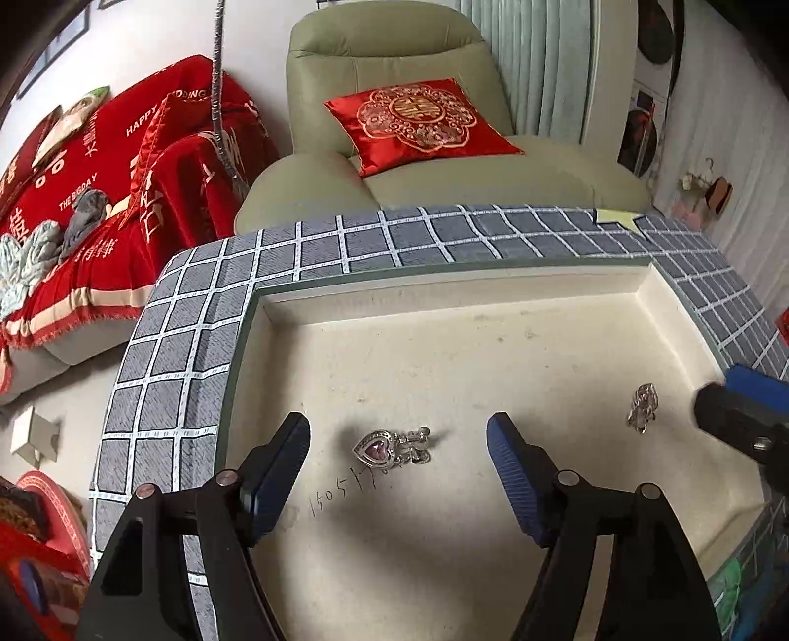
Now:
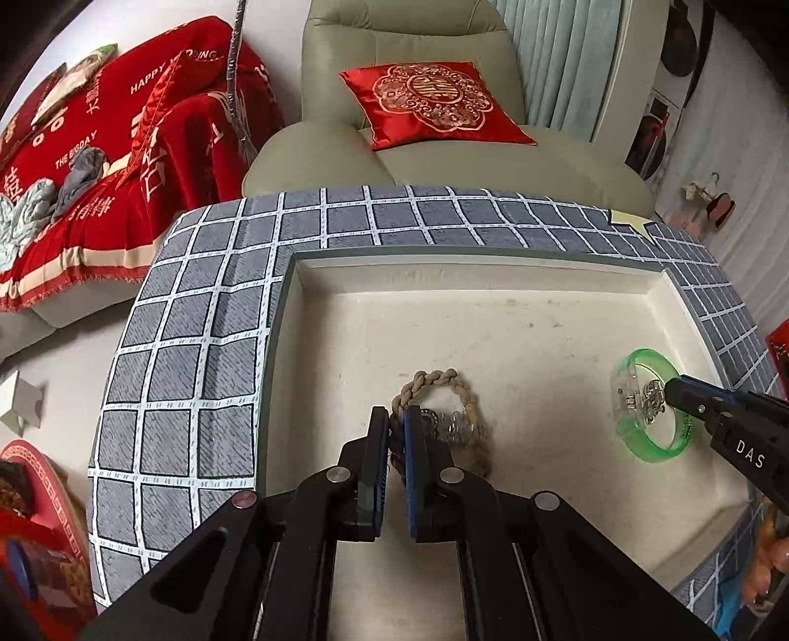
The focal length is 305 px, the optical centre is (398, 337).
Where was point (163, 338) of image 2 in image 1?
[152, 374]
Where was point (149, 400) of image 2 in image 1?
[140, 429]
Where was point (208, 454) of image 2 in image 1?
[188, 478]
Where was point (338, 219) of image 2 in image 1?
[311, 251]
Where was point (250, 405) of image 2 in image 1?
hidden
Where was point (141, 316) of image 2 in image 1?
[134, 354]
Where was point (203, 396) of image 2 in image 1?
[185, 425]
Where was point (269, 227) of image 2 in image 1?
[248, 264]
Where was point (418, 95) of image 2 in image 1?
[401, 118]
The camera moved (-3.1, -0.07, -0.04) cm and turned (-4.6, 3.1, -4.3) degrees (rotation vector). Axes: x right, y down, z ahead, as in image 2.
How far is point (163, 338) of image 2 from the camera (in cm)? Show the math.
Match in image 1: (152, 374)
Lens distortion: too large to triangulate
Depth by eye ≈ 15.4 cm
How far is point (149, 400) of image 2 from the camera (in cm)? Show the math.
Match in image 1: (140, 429)
Lens distortion: too large to triangulate
Depth by eye ≈ 13.0 cm
